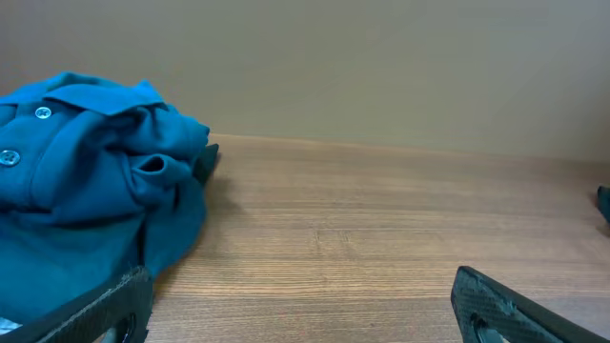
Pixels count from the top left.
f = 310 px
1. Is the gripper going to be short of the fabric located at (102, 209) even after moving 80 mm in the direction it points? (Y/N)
Y
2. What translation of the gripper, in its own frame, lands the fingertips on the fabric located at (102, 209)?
Left by 16.5 cm; down by 6.5 cm; forward by 14.0 cm
